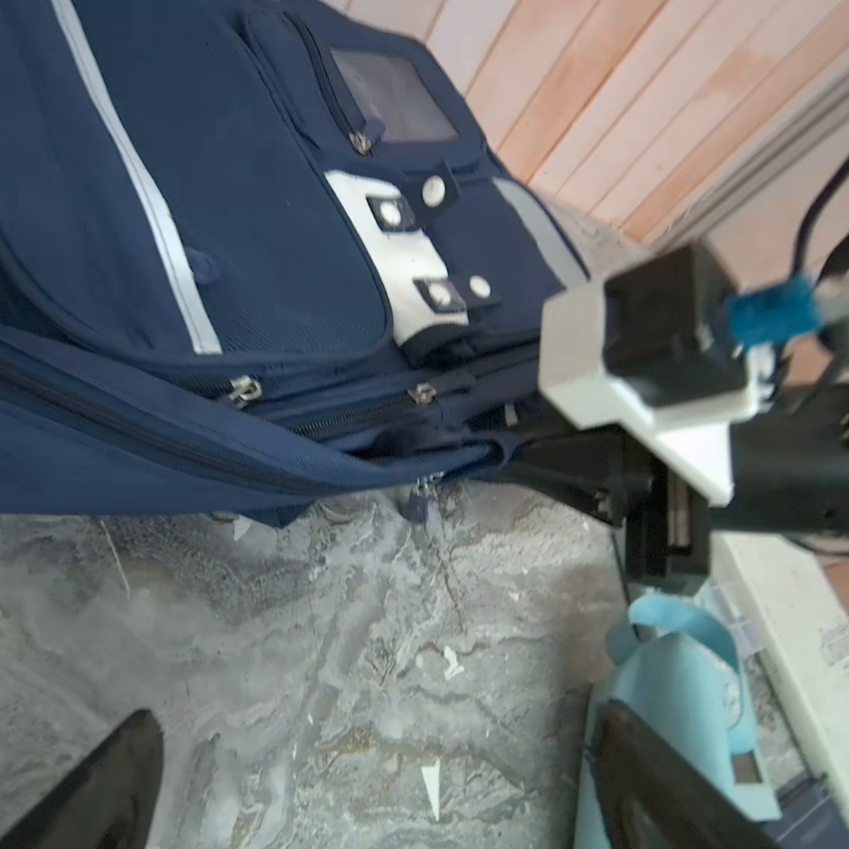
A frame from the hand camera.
Input: How far sideways must you move the gripper to be aligned with the bag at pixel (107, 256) (inches)? Digits only. Count left as positive.
Output: 3.3
Input: How far is the zip at pixel (354, 135) from where the picture was taken (inches)? Digits only.
Output: 11.5
Input: Forward distance along the approach axis, fingertips to the bag (inches)? Digits only.
Output: 4.0
Input: For alignment with the zip at pixel (354, 135), how should the TCP move sideways and vertically in the tool frame (inches)? Digits only. Count left and up as positive.
Output: (0.4, 4.5)
Input: Need the vertical delta between the gripper's pointing axis and the bag in end-effector coordinates. Answer in inches. Digits only. Use signs: + is up.
Output: 2.7
